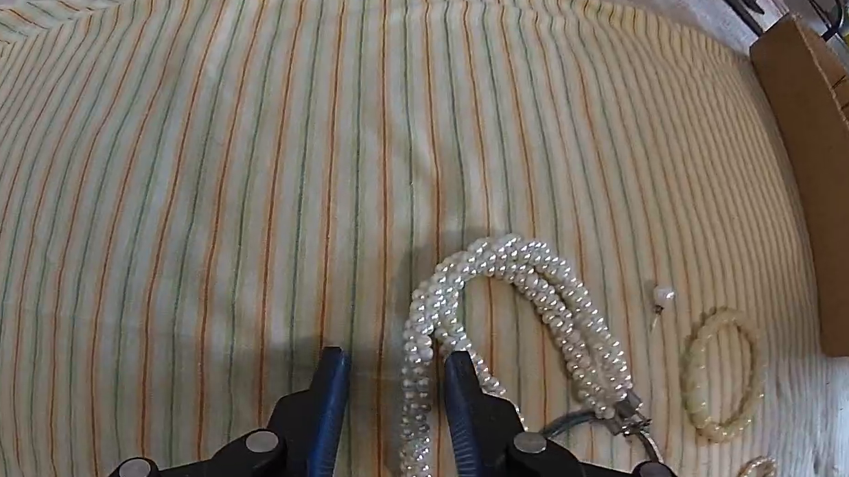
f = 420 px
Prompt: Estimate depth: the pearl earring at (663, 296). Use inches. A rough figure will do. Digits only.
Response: 5

